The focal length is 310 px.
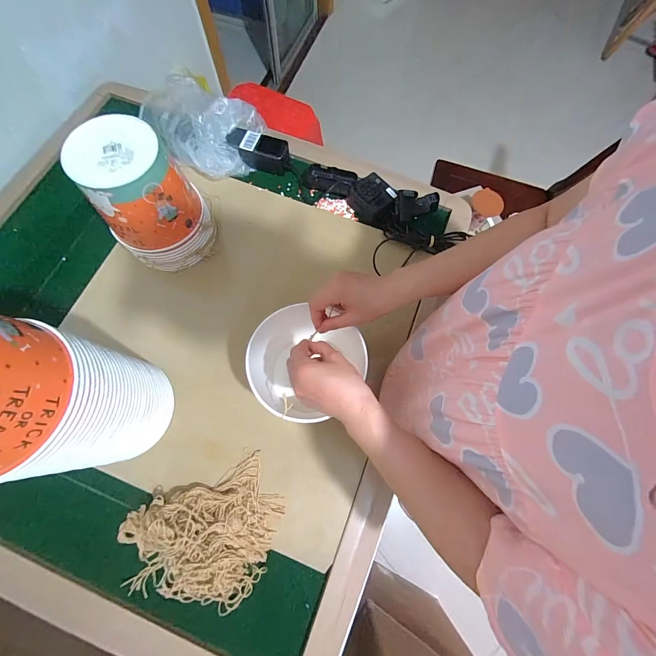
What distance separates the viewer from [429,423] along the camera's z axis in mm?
329

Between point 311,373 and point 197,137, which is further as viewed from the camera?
point 197,137

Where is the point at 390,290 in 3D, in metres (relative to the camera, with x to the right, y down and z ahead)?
(0.078, -0.047, 0.385)

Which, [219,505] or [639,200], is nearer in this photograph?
[639,200]

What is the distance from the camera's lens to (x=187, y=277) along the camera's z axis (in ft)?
1.987

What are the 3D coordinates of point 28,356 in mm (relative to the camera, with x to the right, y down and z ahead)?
(-268, 26, 279)

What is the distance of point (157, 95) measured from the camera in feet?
2.375

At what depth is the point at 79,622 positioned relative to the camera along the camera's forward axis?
43.2cm

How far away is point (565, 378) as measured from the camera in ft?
0.685

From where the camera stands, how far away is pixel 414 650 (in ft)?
2.072

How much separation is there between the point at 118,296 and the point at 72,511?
352 millimetres

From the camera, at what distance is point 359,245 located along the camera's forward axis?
642 millimetres

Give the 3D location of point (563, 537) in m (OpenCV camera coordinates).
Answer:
(0.143, 0.127, 0.189)

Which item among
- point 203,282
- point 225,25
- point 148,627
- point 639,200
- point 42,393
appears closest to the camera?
point 639,200

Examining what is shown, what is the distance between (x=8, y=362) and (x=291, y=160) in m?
0.601

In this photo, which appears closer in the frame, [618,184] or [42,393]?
[618,184]

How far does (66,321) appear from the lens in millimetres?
578

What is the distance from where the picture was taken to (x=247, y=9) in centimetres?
205.5

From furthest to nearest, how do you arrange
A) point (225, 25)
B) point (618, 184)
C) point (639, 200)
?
1. point (225, 25)
2. point (618, 184)
3. point (639, 200)

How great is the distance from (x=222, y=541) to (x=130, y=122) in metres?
0.616

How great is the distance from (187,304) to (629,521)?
0.629 meters

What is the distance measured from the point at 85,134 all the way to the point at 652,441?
2.208ft

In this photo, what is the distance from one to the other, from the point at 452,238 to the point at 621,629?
1.840 feet
